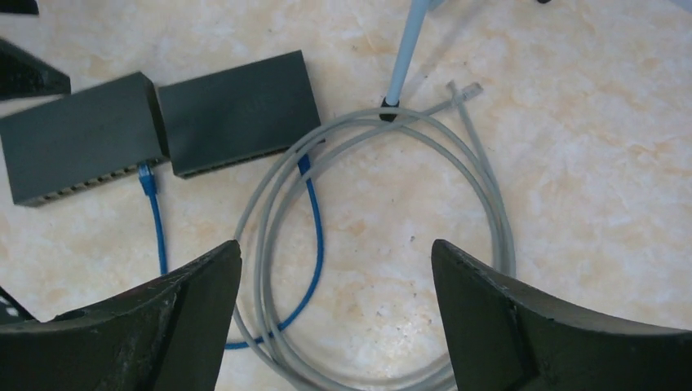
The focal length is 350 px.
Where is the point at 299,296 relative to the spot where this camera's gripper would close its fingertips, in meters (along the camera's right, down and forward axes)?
(-0.044, 0.080, 0.209)

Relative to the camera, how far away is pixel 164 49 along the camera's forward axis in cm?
40.6

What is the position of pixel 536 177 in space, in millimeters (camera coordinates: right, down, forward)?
(201, -22, 372)

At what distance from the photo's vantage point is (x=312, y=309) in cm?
35.6

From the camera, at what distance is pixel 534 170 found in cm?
37.3

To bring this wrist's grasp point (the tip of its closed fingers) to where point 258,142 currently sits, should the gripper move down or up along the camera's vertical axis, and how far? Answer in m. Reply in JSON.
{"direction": "up", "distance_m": 0.077}

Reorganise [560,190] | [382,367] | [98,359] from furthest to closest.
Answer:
[560,190] > [382,367] > [98,359]

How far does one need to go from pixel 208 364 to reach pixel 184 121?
1.029ft

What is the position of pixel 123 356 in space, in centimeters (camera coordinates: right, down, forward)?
(-4.3, 3.1, 6.7)

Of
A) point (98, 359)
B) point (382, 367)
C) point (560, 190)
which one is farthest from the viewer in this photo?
point (560, 190)

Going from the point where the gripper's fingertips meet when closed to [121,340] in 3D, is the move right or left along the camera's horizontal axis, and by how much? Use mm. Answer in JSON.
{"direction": "left", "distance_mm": 39}

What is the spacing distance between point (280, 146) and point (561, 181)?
296mm

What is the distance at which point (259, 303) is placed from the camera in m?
0.356

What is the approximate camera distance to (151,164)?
0.375 metres

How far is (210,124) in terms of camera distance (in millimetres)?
364

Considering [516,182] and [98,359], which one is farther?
[516,182]

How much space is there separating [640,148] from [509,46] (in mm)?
178

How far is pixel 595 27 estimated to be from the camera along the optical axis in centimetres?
39.8

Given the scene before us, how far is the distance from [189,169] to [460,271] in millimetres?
318

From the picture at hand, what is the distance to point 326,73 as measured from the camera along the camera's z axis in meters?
0.396

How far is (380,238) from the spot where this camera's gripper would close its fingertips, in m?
0.221

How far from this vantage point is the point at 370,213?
0.370 m

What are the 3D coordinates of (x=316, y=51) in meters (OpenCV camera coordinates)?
(-0.034, -0.167, 0.401)

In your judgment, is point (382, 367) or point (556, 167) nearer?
point (382, 367)

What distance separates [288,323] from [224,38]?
12.85 inches

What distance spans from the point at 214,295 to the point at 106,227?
1.107 ft
